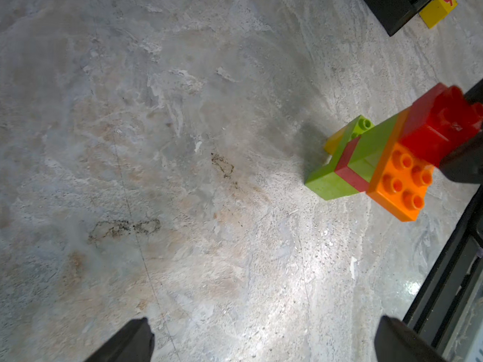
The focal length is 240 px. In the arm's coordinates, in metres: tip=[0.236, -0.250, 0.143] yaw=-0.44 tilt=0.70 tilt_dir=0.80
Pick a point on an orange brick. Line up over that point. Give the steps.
Orange brick: pixel (402, 178)
Where the gripper would land: (222, 277)
Gap right in the picture ≈ 0.096 m
Gap up in the picture ≈ 0.068 m
Picture right, in the arm's axes = (cos(yaw), sin(yaw)) = (cos(-0.44), sin(-0.44)) = (0.905, -0.426)
Picture up, in the arm's axes = (-sin(yaw), cos(yaw)) = (0.426, 0.905)
Move = gap right · picture right + gap up · picture up = 0.096 · (0.905, -0.426) + 0.068 · (0.426, 0.905) = (0.116, 0.021) m
Target = tip + move = (0.236, -0.250) + (0.116, 0.021) = (0.352, -0.229) m
Length of the move = √(0.116² + 0.021²) = 0.118 m
Already lined up (within 0.02 m)? 0.118 ≥ 0.02, so no
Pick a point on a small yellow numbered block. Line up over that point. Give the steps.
Small yellow numbered block: pixel (443, 4)
Where the gripper would land: (222, 277)
Gap right in the picture ≈ 0.286 m
Gap up in the picture ≈ 0.328 m
Picture right, in the arm's axes = (cos(yaw), sin(yaw)) = (cos(-0.44), sin(-0.44)) = (0.905, -0.426)
Picture up, in the arm's axes = (-sin(yaw), cos(yaw)) = (0.426, 0.905)
Move = gap right · picture right + gap up · picture up = 0.286 · (0.905, -0.426) + 0.328 · (0.426, 0.905) = (0.399, 0.175) m
Target = tip + move = (0.236, -0.250) + (0.399, 0.175) = (0.635, -0.075) m
Length of the move = √(0.399² + 0.175²) = 0.436 m
Already lined up (within 0.02 m)? 0.436 ≥ 0.02, so no
